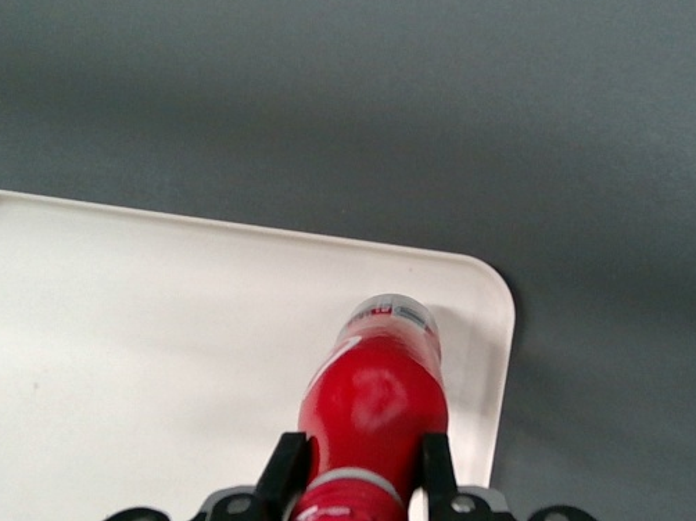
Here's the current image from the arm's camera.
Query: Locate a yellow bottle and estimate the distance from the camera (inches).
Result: Not in the image.
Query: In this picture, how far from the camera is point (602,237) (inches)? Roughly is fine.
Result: Around 12 in.
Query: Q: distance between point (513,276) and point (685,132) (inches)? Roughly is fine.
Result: Around 5 in.
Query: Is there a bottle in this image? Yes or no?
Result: Yes.
